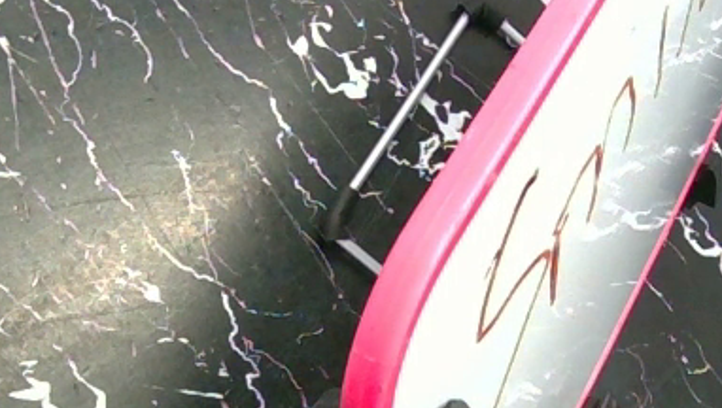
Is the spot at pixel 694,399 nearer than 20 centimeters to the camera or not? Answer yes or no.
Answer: no
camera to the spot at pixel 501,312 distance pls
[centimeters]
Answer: 14.9
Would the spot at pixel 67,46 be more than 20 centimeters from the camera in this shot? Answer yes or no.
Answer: yes
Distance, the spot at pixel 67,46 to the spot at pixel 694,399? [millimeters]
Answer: 349
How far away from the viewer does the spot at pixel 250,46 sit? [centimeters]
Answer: 37.2
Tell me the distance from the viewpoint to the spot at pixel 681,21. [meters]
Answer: 0.196
